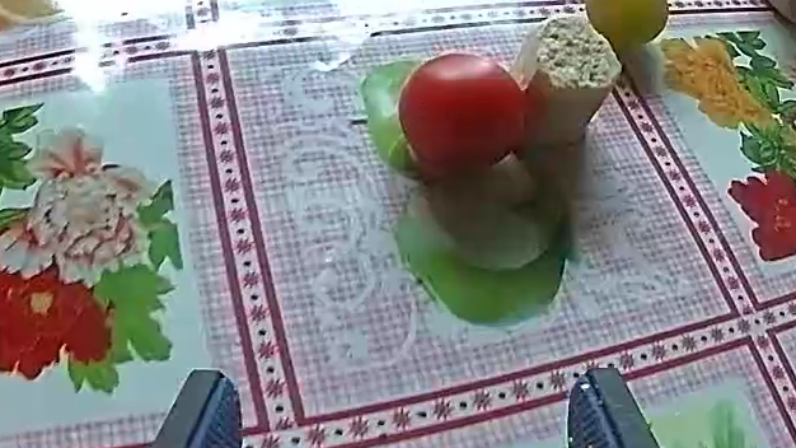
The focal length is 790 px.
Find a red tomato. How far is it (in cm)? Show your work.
Location: (458, 105)
Edge pixels: (399, 120), (525, 102)
Span in pixels = √((525 - 399)² + (120 - 102)²) = 127 px
Physical span ≈ 3.2 cm
Depth = focal length × physical span / span in pixels = 790 × 3.2 / 127 = 19.9 cm
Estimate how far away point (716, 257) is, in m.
0.206
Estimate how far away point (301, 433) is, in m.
0.162
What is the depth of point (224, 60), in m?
0.224
